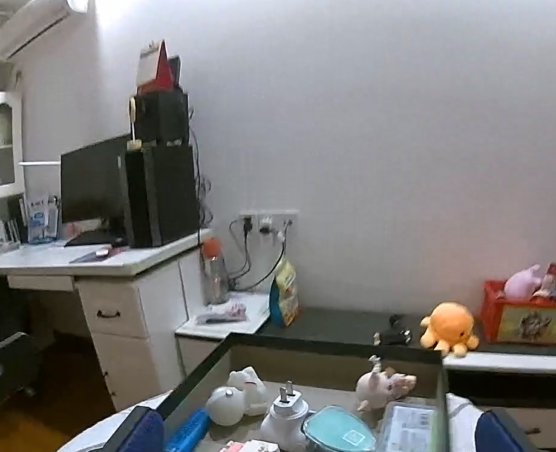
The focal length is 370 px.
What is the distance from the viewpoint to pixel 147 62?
4.220 feet

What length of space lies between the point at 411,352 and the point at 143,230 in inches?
43.46

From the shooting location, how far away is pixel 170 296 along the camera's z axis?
1.257 metres

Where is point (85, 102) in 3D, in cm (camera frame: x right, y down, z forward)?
(-102.2, -70.2, 173.1)

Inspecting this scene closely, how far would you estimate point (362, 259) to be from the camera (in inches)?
54.28

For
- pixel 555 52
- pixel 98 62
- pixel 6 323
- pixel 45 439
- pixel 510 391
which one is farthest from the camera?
pixel 98 62

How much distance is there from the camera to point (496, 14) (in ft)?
3.459

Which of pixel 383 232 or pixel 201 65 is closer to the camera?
pixel 383 232

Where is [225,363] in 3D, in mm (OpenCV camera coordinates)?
(-70, 174, 453)

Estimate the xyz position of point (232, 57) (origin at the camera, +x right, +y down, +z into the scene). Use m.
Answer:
(-0.198, -0.698, 1.421)

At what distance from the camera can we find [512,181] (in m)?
1.141

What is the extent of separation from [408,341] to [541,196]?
2.409 ft

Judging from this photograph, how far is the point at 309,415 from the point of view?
322 millimetres

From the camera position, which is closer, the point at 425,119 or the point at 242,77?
the point at 425,119

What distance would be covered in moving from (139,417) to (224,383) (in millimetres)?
379

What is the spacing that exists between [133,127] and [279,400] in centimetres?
122.5

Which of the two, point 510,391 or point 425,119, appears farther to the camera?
point 425,119

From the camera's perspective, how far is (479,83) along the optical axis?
44.43 inches

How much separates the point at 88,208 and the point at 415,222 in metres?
1.413

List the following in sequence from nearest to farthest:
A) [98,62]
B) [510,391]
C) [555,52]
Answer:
[510,391] < [555,52] < [98,62]

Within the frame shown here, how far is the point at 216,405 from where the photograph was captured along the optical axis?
347 mm

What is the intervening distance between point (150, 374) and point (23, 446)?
80.7 cm

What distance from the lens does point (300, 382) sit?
17.13 inches
